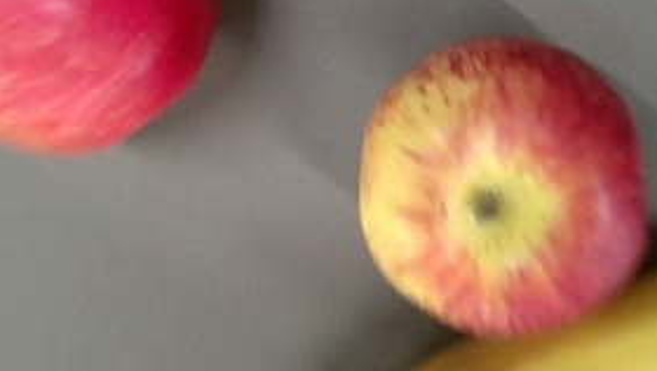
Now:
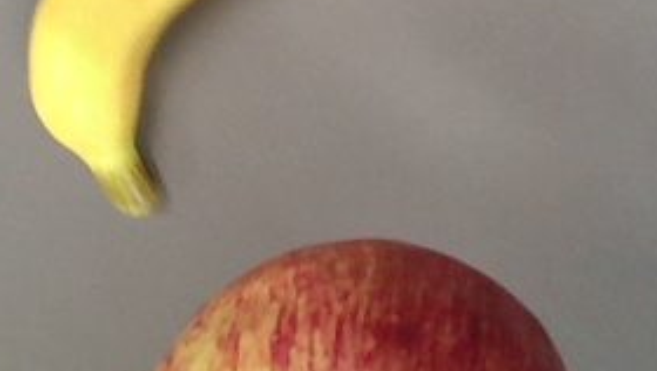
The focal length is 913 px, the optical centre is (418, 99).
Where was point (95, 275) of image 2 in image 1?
out of view
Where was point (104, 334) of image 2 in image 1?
out of view
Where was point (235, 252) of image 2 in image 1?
out of view
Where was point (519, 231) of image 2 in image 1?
out of view
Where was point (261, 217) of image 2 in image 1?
out of view
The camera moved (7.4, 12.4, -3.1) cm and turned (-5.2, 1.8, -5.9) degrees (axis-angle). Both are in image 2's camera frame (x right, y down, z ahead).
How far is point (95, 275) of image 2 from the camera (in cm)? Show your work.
Match in image 1: out of view, so can't triangulate
Depth by eye ≈ 36.8 cm
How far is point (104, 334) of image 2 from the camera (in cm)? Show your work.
Match in image 1: out of view, so can't triangulate
Depth by eye ≈ 37.5 cm
